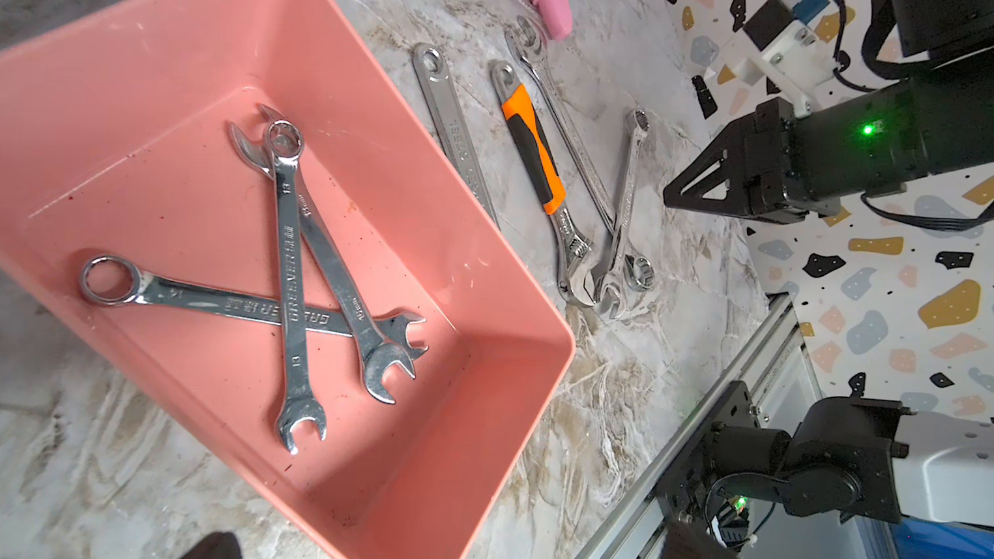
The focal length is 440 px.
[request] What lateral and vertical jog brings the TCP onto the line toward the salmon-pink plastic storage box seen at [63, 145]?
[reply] Left by 154 mm, up by 62 mm
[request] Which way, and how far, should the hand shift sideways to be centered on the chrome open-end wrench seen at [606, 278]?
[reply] Right by 142 mm
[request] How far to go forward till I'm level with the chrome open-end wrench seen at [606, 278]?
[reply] About 311 mm
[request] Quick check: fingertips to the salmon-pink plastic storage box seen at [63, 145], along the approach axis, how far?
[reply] About 118 mm
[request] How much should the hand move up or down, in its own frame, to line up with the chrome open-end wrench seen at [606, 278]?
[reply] Down by 79 mm
